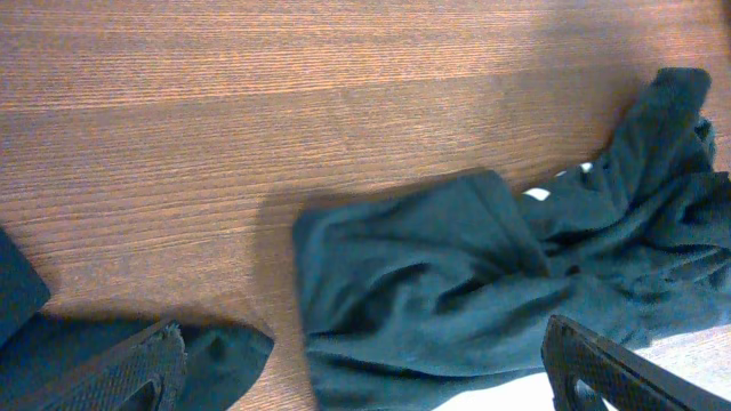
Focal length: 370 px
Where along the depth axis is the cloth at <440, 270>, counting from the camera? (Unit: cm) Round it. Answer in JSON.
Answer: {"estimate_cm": 29}
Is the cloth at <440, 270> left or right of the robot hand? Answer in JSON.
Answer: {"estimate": "right"}
